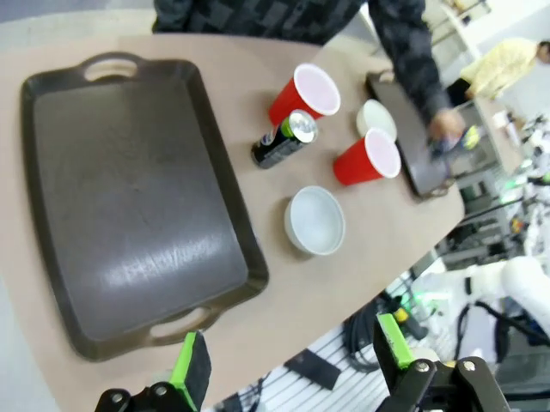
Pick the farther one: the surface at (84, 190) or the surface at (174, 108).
the surface at (174, 108)
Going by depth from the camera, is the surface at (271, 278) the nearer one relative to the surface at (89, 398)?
no
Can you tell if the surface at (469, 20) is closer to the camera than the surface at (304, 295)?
no
